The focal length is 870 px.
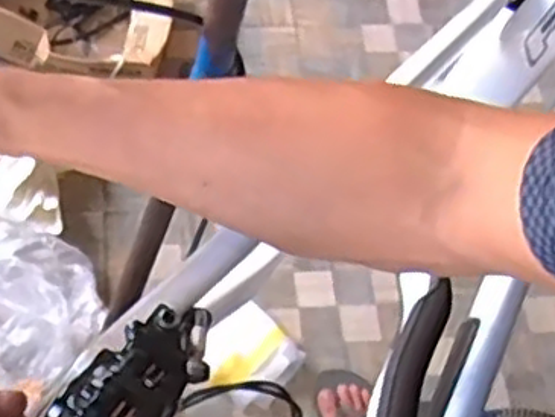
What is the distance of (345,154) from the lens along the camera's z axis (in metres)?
0.39

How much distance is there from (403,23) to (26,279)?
94.7 cm

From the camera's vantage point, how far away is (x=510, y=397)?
1.46 m

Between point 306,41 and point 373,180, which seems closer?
point 373,180

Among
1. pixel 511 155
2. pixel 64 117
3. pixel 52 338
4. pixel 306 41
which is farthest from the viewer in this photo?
pixel 306 41

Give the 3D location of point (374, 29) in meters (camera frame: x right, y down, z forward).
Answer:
(0.196, -0.364, 1.804)

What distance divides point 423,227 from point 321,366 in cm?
109.8

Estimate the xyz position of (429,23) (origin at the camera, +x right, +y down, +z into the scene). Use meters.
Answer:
(0.313, -0.384, 1.853)

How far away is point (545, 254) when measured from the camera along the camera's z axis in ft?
1.14

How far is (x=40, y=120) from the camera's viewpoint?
41.0cm

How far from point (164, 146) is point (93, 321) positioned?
1031mm

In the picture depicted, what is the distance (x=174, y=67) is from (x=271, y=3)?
0.824 feet

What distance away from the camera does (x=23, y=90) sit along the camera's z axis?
1.332ft

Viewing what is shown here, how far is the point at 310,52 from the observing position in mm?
1754

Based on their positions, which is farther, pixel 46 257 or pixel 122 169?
pixel 46 257

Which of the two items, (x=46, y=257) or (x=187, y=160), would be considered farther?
(x=46, y=257)

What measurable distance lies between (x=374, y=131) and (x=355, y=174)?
21mm

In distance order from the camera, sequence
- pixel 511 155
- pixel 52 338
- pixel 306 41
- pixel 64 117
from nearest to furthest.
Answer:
pixel 511 155
pixel 64 117
pixel 52 338
pixel 306 41

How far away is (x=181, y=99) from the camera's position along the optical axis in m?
0.41

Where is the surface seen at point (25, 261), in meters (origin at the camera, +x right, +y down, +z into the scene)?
(-0.420, 0.088, 1.416)

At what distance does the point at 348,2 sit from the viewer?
1845mm

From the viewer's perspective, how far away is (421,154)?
0.39 m

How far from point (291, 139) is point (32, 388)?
110.2 centimetres
